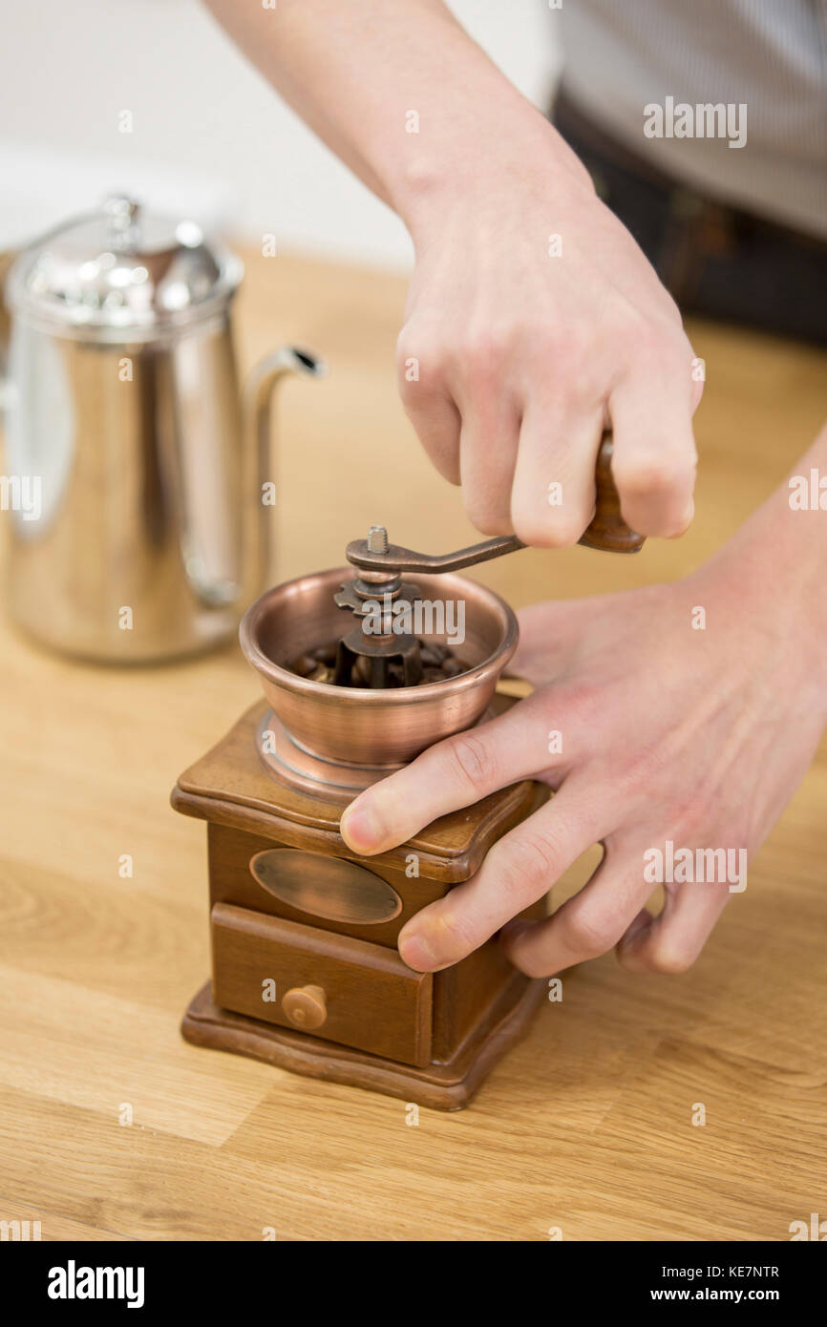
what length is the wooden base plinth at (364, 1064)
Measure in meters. 0.111 m
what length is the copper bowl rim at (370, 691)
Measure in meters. 0.083 m
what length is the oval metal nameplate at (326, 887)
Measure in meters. 0.051 m
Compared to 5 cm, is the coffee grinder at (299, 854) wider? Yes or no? yes
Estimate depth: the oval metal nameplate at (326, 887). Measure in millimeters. 706 mm
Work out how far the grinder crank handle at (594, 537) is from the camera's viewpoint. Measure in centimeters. 67.9 cm
